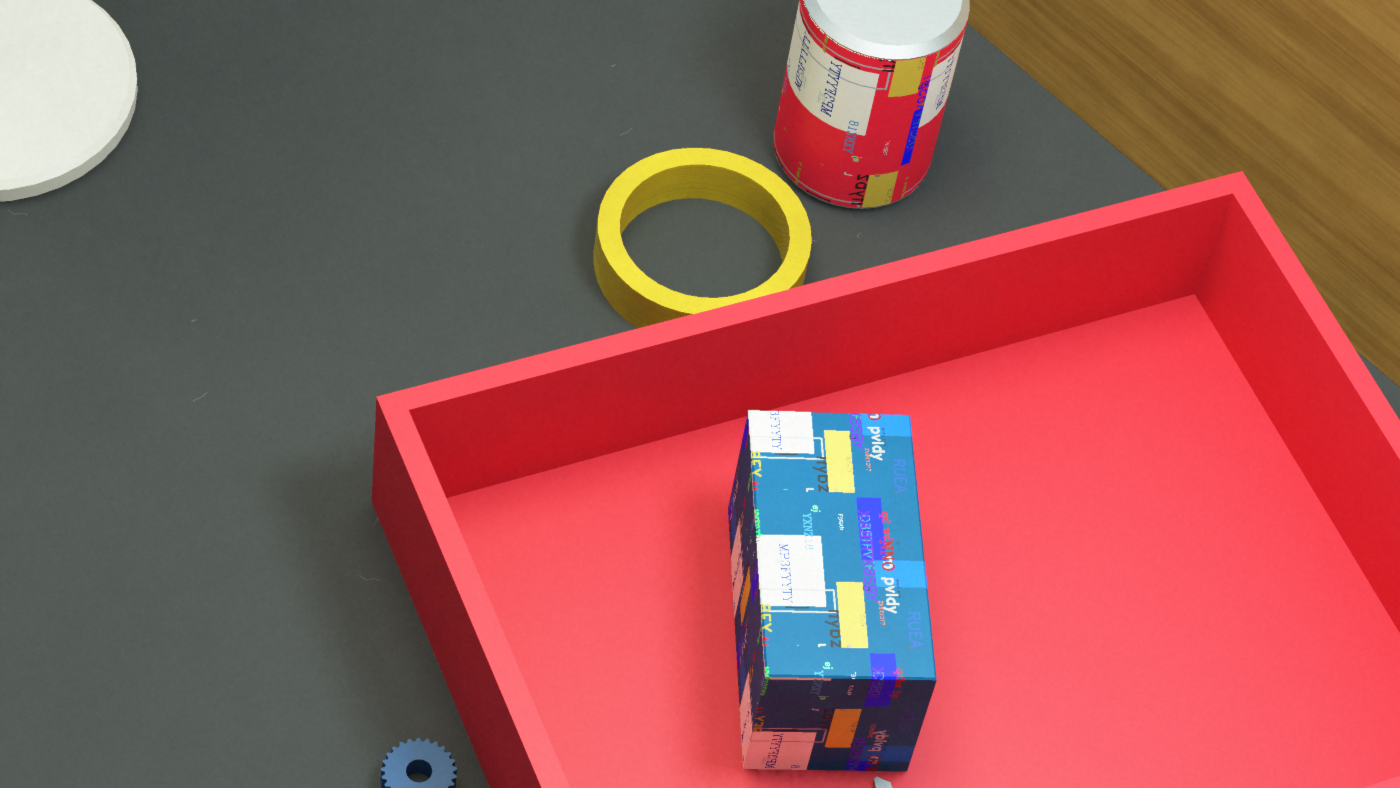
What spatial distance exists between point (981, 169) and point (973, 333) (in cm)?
11.4

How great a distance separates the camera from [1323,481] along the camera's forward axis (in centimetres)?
138.7

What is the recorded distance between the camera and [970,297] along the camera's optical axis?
4.532 feet

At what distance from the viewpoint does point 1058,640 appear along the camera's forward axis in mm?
1337

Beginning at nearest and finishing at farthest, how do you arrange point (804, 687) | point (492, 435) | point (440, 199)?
1. point (804, 687)
2. point (492, 435)
3. point (440, 199)

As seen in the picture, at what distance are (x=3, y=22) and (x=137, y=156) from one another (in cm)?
9.2

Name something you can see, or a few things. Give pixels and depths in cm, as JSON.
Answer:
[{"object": "box", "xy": [829, 592], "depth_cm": 125.1}]

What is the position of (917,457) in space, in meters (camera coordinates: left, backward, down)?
(-0.094, -1.384, 0.027)

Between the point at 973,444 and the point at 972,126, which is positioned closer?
the point at 973,444

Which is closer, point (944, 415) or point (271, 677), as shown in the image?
point (271, 677)

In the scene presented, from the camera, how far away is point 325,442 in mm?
1359

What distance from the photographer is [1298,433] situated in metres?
1.397

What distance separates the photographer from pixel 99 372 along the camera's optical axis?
1.367 m

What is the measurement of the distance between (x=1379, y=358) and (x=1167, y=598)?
593 millimetres

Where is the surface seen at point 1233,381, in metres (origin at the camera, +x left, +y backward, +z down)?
(-0.238, -1.428, -0.006)

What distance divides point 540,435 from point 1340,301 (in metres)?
0.725

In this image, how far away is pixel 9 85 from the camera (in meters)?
1.437

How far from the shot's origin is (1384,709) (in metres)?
1.334
